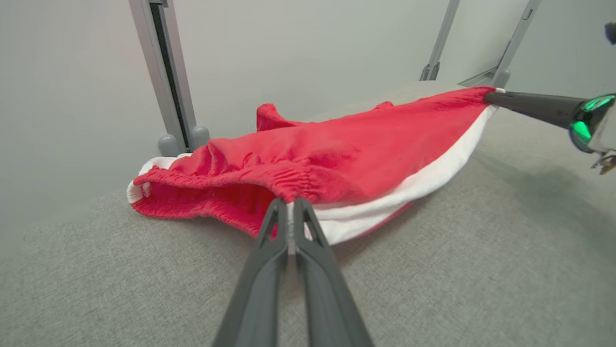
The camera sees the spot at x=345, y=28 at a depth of 73 cm.
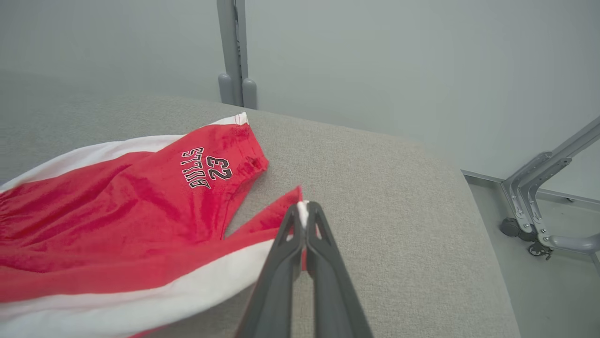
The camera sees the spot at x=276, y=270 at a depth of 7 cm.
